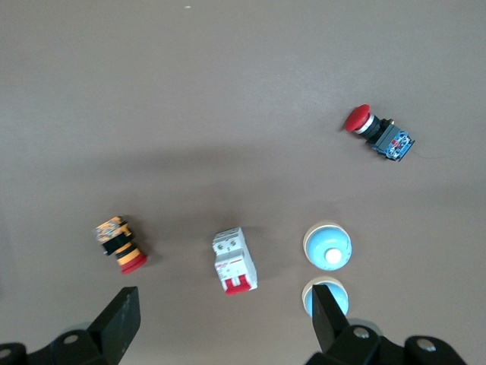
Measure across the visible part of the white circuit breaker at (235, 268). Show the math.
Physical span ≈ 8.1 cm
Endpoints: (222, 232), (243, 291)
Span in pixels = √((243 - 222)² + (291 - 232)²) = 63 px
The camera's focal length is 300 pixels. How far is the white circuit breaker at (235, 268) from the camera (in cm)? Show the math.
Depth = focal length · physical span / span in pixels = 300 · 8.1 / 63 = 38.6 cm
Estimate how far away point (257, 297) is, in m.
0.437
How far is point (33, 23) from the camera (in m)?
0.366
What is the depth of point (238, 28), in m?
0.360
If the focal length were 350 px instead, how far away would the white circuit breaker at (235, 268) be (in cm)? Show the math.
Depth = focal length · physical span / span in pixels = 350 · 8.1 / 63 = 45.0 cm
